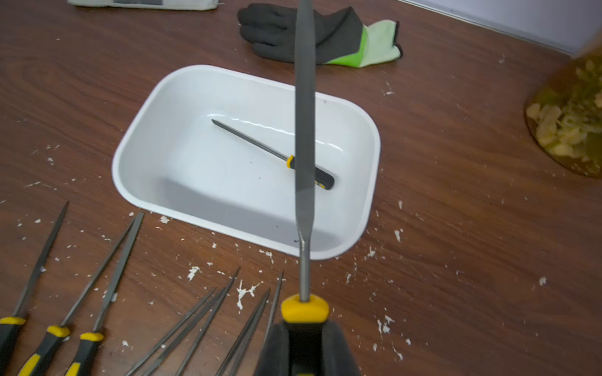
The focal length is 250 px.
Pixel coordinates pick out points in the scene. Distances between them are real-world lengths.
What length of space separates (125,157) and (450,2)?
21.22 inches

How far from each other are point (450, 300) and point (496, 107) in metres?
0.277

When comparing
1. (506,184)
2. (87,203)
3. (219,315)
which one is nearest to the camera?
(219,315)

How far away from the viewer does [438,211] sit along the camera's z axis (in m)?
0.307

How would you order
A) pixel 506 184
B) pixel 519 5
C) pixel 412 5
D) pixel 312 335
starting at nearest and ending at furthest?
pixel 312 335 < pixel 506 184 < pixel 519 5 < pixel 412 5

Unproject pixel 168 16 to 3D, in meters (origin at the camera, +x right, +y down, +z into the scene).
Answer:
(-0.232, -0.278, 0.436)

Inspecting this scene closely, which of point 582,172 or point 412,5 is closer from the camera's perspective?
point 582,172

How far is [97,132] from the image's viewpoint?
335 millimetres

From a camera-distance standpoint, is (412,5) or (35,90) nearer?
(35,90)

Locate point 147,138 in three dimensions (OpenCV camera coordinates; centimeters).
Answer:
(-17.3, -5.1, 27.7)

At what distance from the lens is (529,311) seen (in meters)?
0.265

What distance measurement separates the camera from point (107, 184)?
0.303m

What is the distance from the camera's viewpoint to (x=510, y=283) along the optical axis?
276 millimetres

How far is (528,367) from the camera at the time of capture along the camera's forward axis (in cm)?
24.4

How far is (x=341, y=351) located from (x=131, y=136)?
0.282m

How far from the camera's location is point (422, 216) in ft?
0.993

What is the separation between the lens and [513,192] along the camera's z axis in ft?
1.052

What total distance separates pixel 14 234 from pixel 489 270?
0.539 m

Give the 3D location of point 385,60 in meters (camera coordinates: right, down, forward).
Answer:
(0.128, -0.181, 0.392)

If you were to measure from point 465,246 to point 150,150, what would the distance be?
375 millimetres

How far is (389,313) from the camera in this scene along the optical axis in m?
0.257

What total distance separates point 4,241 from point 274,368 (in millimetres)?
390
